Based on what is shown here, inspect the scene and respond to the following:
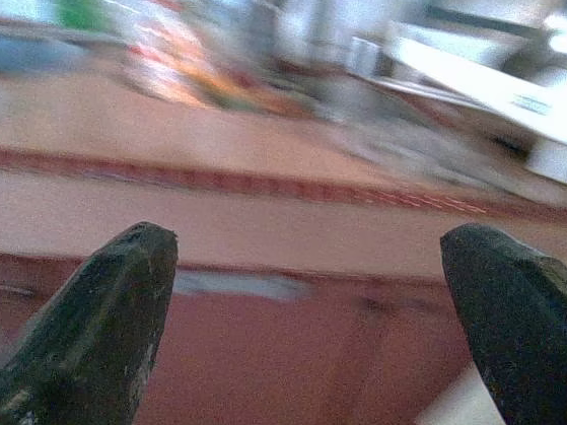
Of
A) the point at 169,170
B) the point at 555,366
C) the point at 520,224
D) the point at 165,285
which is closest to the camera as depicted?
the point at 555,366

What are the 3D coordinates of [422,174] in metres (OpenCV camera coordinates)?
(0.118, -0.032, 0.347)

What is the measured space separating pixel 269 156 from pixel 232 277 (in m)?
0.10

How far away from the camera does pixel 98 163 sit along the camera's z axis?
0.26m

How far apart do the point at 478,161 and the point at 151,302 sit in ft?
1.18

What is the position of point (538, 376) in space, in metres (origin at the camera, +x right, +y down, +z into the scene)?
(0.042, 0.027, 0.067)

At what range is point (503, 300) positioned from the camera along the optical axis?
76mm

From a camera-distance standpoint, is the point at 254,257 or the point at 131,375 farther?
the point at 254,257

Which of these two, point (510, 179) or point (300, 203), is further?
point (510, 179)

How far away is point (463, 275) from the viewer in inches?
3.63

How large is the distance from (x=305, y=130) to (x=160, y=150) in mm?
156

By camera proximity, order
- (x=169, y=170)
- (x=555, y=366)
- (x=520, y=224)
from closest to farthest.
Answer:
(x=555, y=366) → (x=169, y=170) → (x=520, y=224)

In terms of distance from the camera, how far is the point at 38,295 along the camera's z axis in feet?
1.00

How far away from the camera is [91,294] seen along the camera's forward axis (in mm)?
64

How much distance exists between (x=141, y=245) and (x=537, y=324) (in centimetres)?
7.2

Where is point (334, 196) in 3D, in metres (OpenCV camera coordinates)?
(0.036, -0.012, 0.291)

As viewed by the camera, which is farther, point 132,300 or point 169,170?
point 169,170

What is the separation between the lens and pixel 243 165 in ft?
0.98

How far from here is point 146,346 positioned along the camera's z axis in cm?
7.9

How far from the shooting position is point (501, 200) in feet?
1.07

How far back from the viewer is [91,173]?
0.26 metres

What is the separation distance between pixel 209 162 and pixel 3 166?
12.8cm

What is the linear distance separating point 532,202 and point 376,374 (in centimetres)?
26.0
